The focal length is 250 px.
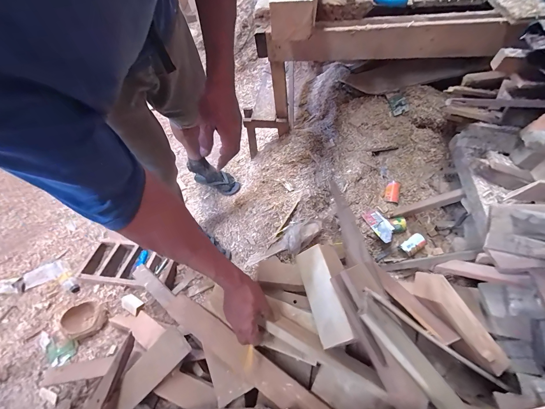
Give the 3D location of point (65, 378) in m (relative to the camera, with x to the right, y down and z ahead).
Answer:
(-0.596, 0.502, 0.714)

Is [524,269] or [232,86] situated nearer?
[232,86]

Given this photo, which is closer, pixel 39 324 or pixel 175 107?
pixel 175 107

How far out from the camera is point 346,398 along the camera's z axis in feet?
1.685

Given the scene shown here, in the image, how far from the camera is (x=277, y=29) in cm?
59.9

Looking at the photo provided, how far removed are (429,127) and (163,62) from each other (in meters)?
0.994

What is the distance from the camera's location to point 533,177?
2.036 ft

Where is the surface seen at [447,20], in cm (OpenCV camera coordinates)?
(53.2, -56.0, 75.0)

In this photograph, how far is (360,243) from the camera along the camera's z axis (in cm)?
62.8

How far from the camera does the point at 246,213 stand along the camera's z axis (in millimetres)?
993

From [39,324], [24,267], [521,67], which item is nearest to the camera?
[521,67]

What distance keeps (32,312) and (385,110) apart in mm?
1610

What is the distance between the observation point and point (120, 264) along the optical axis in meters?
1.025

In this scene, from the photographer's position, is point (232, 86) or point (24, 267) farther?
point (24, 267)

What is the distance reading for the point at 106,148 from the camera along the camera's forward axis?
0.902 ft

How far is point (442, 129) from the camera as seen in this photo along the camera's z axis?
1002 millimetres

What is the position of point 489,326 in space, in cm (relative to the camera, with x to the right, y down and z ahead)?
(51.3, 28.9, 58.5)

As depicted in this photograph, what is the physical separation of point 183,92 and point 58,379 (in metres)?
0.900

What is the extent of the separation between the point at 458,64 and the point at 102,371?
175.4 centimetres

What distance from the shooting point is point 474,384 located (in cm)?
61.2

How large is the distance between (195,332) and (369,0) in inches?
41.77

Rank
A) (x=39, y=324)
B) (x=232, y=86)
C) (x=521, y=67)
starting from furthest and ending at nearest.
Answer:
1. (x=39, y=324)
2. (x=521, y=67)
3. (x=232, y=86)

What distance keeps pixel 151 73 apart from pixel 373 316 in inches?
27.43
